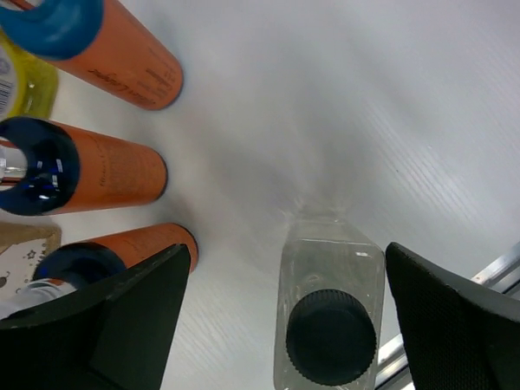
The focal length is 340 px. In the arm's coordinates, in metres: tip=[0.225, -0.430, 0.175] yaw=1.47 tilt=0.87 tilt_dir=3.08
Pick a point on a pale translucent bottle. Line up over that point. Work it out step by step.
Pale translucent bottle: at (329, 325)
Spot straight below the gripper: (283, 252)
Error right in the image ≈ 0.018 m
Error up in the image ≈ -0.021 m
Image right, in the arm's axes = (cos(yaw), sin(yaw)) = (cos(1.47), sin(1.47)) = (0.101, 0.995)
Image up, in the arm's axes = (-sin(yaw), cos(yaw)) = (-0.995, 0.101)
Move = error right · image right + error up · image up = 0.018 · (0.101, 0.995) + (-0.021) · (-0.995, 0.101) = (0.023, 0.016) m
New position = tip + move = (0.225, -0.430) + (0.023, 0.016) = (0.248, -0.414) m
Length of the move = √(0.023² + 0.016²) = 0.028 m
Lined up before the move (within 0.02 m)? 0.028 ≥ 0.02, so no
